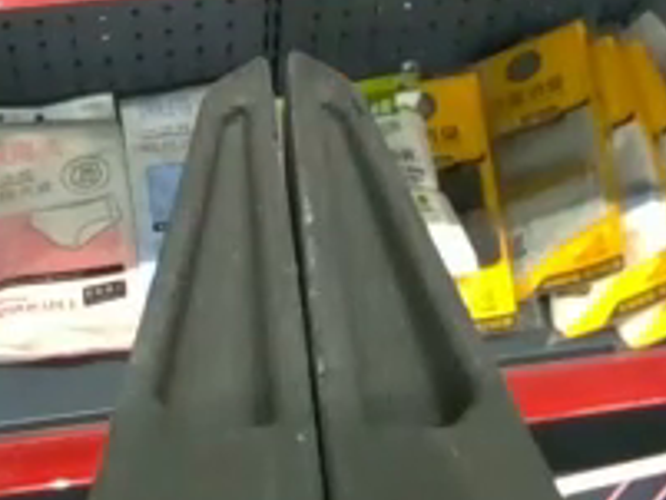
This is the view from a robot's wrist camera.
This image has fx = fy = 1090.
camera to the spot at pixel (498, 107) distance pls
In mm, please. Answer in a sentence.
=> Measured from the camera, the spot at pixel (498, 107) is 887 millimeters away.
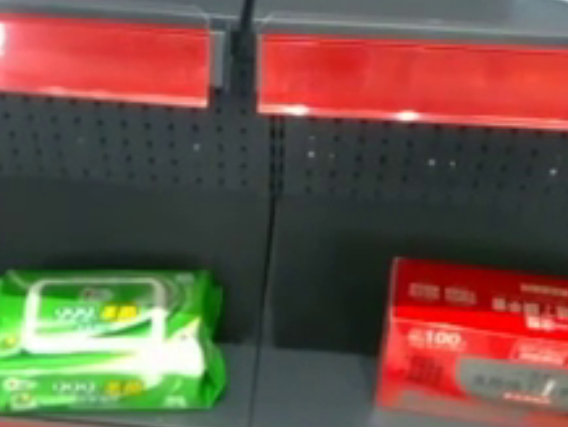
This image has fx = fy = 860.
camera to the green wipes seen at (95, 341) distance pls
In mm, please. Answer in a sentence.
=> Measured from the camera, the green wipes seen at (95, 341) is 666 millimeters away.
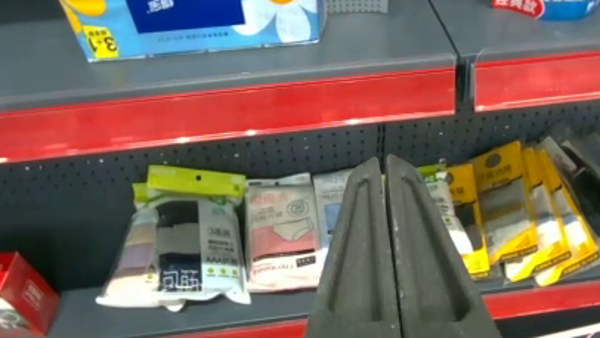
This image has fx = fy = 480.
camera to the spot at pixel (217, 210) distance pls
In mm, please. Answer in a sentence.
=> Measured from the camera, the spot at pixel (217, 210) is 809 millimeters away.
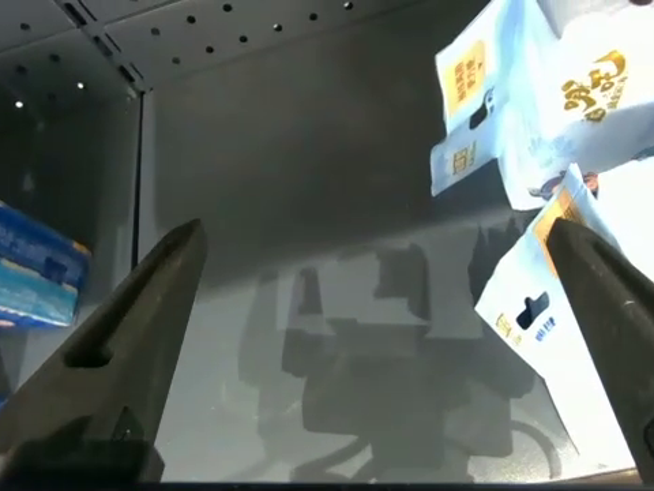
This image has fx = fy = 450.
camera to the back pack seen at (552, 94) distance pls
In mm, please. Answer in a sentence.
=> Measured from the camera, the back pack seen at (552, 94) is 145 millimeters away.
